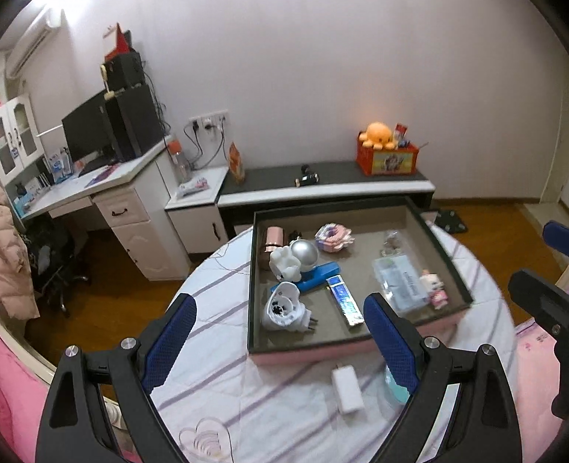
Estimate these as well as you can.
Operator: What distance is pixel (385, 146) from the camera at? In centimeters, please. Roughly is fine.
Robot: 106
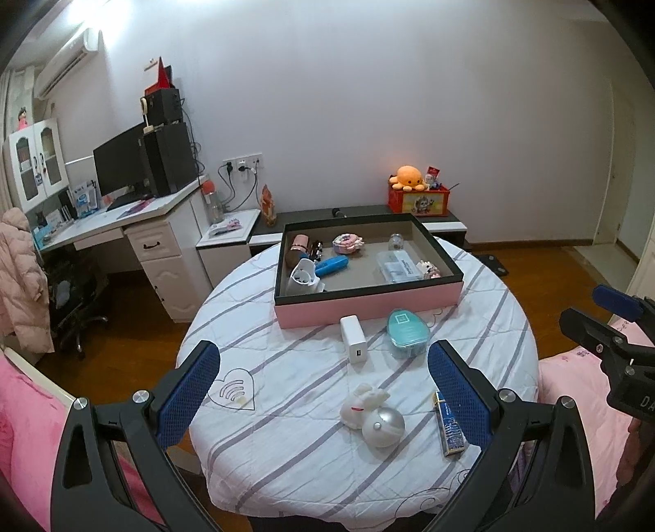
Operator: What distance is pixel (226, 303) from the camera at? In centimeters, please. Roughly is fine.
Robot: 42
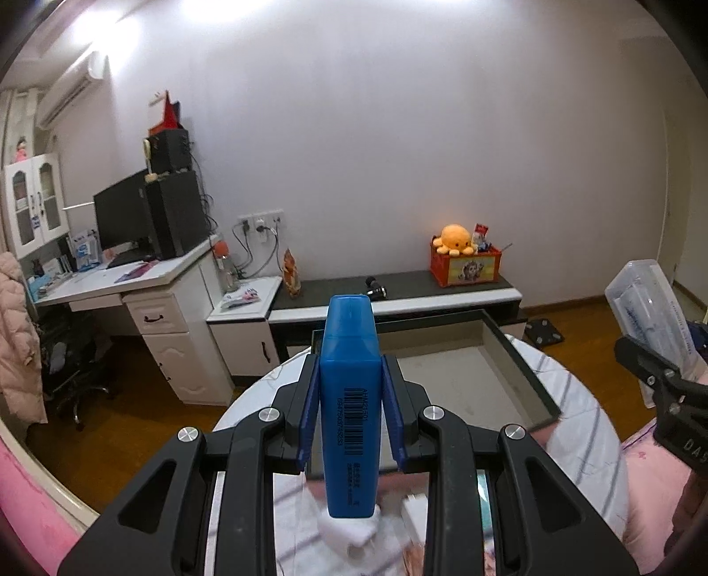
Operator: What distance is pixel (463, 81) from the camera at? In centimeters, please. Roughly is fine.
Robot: 98
